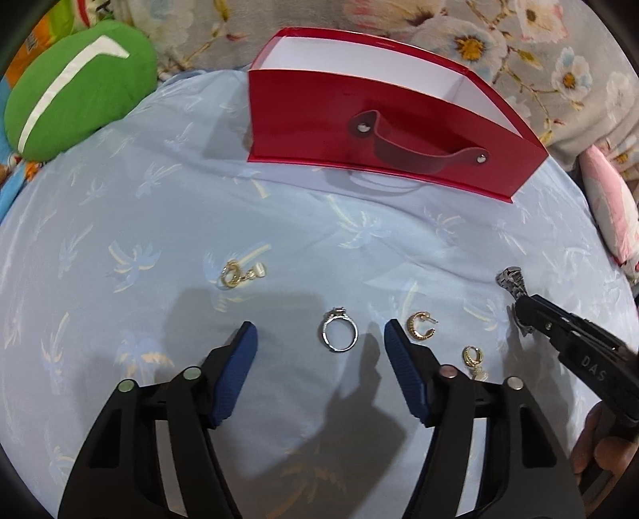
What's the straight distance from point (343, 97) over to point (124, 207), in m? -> 0.203 m
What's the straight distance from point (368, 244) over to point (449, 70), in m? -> 0.392 m
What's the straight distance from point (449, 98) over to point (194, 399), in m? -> 0.528 m
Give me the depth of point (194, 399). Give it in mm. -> 61 mm
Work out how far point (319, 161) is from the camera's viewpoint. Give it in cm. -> 21.8 cm
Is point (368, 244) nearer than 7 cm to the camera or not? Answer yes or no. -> No
